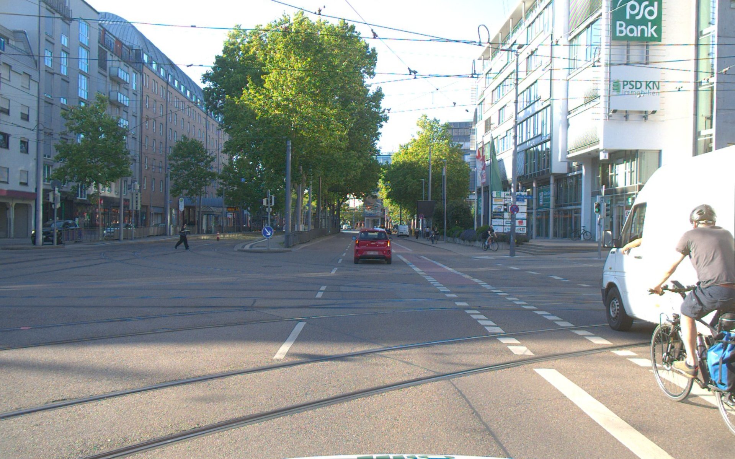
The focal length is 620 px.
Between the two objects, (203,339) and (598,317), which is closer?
(203,339)

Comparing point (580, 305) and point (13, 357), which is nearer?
point (13, 357)

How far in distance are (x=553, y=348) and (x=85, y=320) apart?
723 cm

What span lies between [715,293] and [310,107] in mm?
37624

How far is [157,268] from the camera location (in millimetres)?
21289

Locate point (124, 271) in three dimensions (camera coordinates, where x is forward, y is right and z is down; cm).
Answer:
(2015, -812, 141)

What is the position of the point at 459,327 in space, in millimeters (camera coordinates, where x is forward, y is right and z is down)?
(9812, 1367, 1539)

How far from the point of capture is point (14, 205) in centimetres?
5352

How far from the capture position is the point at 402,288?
16202mm

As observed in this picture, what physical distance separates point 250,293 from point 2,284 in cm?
658

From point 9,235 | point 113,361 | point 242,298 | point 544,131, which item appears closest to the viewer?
point 113,361

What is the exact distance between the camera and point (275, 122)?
42.3 meters

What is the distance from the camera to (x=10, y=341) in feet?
26.2

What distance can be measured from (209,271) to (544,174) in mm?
46092

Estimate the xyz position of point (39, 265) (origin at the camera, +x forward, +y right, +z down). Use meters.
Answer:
(22.03, -11.91, 1.36)

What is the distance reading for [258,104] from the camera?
41.3 m

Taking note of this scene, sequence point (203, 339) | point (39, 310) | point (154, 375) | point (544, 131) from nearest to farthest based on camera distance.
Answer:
point (154, 375) < point (203, 339) < point (39, 310) < point (544, 131)

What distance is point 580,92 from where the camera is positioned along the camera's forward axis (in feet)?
163

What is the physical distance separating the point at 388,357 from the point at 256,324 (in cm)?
299

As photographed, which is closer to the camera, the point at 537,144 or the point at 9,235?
the point at 9,235

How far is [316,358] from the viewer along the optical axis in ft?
24.0

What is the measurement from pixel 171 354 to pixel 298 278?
10.9 meters

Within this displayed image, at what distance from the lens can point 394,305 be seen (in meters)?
12.7
